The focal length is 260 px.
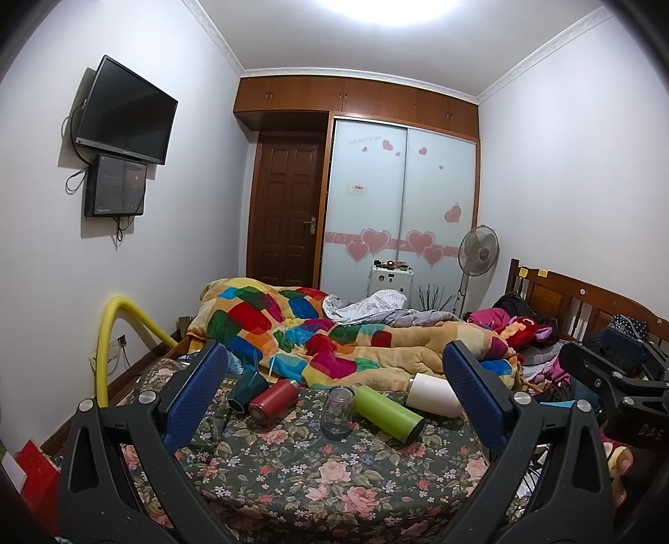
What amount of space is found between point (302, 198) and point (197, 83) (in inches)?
70.10

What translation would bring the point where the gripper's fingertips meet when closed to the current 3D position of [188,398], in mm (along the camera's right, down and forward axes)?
(-52, 11, -58)

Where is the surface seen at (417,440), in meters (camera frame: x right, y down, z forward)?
(0.168, 0.348, 0.419)

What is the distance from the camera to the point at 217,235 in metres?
2.350

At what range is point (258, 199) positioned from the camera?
9.554 ft

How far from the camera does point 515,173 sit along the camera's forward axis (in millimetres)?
1590

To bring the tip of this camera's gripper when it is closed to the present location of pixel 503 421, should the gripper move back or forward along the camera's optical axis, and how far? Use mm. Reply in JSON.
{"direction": "back", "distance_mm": 71}

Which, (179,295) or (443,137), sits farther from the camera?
(443,137)

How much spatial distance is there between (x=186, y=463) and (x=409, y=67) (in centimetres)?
285.8

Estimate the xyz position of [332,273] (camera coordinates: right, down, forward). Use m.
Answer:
(-0.030, 0.039, 2.442)

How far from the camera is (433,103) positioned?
2077mm

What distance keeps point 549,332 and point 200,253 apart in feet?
8.329

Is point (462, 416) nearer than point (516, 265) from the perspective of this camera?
Yes

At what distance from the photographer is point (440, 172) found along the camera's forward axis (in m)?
2.237

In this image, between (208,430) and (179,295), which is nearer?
(208,430)

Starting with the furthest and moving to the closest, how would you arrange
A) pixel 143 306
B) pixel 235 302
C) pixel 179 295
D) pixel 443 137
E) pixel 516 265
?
1. pixel 443 137
2. pixel 179 295
3. pixel 516 265
4. pixel 143 306
5. pixel 235 302

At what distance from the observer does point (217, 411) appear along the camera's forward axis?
472 millimetres

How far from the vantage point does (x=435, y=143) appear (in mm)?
2185

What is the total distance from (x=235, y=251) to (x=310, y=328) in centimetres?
213.2

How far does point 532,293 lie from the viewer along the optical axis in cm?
132.2

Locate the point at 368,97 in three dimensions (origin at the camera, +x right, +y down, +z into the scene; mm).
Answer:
(328, -1680, 2089)

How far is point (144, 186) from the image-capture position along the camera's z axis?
1071 mm

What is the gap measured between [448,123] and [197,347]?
2.759 m

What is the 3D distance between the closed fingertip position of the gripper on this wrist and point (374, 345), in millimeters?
931

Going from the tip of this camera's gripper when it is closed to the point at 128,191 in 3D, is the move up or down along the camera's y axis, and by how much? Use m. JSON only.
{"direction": "up", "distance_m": 0.431}

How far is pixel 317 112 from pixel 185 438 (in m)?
2.625

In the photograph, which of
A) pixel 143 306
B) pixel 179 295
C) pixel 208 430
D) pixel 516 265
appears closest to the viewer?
pixel 208 430
